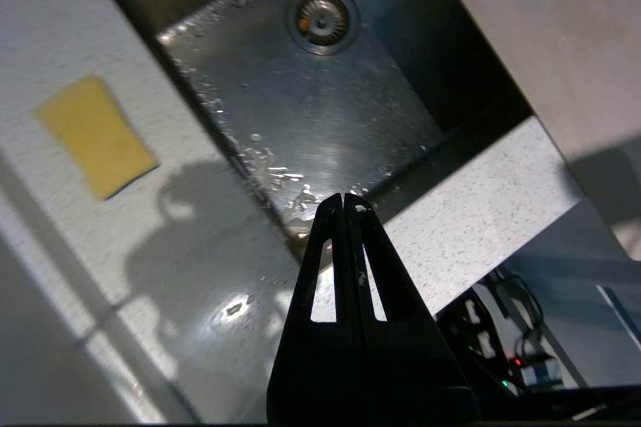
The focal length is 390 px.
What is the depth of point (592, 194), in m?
0.402
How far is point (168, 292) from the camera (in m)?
0.355
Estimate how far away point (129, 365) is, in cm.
30.8
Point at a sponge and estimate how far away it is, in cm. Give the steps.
Position in the image: (95, 137)
Opposite edges: (63, 89), (127, 184)
Size in pixels = sqrt((127 - 63)**2 + (184 - 89)**2) = 115 px
Actual size ~ 10.2 cm
Distance from the camera = focal length * actual size / size in pixels = 390 * 10.2 / 115 = 34.6 cm
